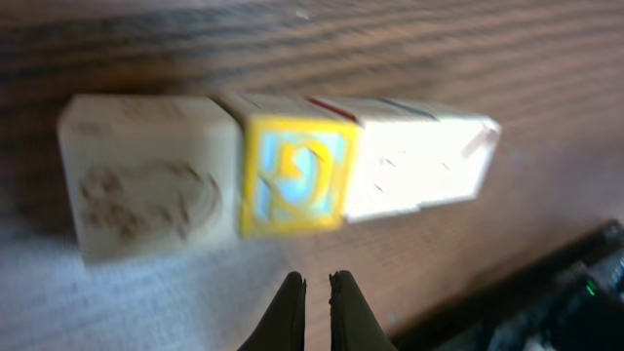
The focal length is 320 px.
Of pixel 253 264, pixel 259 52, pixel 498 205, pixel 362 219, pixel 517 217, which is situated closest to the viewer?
pixel 259 52

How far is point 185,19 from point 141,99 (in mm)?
23

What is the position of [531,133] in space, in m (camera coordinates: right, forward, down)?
(0.127, 0.182, -0.025)

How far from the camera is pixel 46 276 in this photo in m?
0.085

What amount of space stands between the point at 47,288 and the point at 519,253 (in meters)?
0.285

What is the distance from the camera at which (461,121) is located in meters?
0.100

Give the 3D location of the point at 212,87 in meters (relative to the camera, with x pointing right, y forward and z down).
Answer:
(-0.028, 0.087, -0.025)

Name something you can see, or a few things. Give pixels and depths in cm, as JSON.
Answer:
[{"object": "cream block", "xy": [147, 175], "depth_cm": 5.8}]

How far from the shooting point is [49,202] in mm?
79

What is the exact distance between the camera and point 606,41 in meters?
0.182

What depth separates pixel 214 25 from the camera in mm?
81

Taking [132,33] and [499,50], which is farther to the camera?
[499,50]

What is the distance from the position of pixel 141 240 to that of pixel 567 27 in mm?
208

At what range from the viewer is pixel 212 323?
121 mm

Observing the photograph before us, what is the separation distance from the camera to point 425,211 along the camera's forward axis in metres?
0.161

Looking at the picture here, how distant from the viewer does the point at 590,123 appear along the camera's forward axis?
0.215 m

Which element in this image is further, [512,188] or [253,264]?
[512,188]

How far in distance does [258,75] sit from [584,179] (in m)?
0.284
